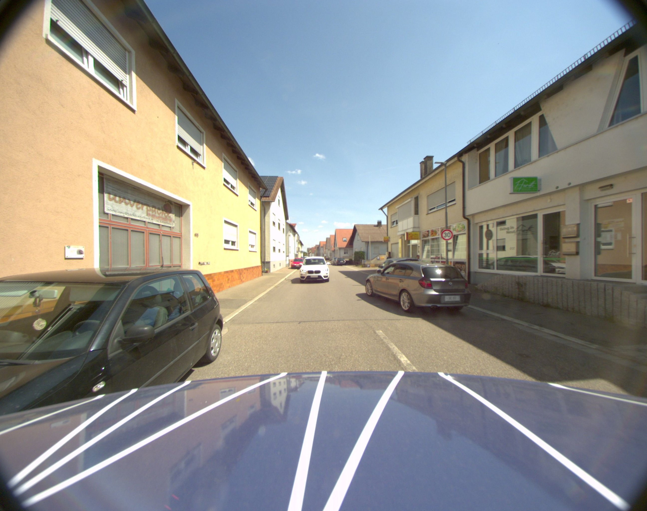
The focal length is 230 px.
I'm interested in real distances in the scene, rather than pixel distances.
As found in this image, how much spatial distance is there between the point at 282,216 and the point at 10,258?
90.2 ft

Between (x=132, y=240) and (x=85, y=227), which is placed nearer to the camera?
(x=85, y=227)

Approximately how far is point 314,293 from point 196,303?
24.8 ft

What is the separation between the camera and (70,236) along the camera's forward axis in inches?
153

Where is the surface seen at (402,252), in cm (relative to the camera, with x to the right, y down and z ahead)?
(687, -48, 2007)

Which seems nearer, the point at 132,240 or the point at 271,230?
the point at 132,240

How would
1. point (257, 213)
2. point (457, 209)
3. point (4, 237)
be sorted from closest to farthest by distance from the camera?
1. point (4, 237)
2. point (457, 209)
3. point (257, 213)

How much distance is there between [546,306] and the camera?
21.8 feet

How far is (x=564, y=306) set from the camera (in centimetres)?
617

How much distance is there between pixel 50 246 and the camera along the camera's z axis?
361 cm

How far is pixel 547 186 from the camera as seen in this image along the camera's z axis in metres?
7.28

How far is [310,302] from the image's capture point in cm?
845

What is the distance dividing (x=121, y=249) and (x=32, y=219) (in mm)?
1987

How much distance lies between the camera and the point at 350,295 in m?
10.0

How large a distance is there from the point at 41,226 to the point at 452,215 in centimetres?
1503

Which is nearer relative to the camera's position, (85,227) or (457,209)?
(85,227)

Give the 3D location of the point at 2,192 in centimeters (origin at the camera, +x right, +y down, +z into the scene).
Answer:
(-433, -87, 305)

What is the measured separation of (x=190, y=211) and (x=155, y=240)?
176cm

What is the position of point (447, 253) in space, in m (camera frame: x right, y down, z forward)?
(8.71, -0.34, 16.05)

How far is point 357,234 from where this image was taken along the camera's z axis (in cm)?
4618

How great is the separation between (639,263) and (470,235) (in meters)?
5.08

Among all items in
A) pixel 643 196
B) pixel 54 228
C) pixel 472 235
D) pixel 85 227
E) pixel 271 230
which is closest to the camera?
pixel 54 228

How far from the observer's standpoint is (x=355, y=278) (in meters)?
17.7
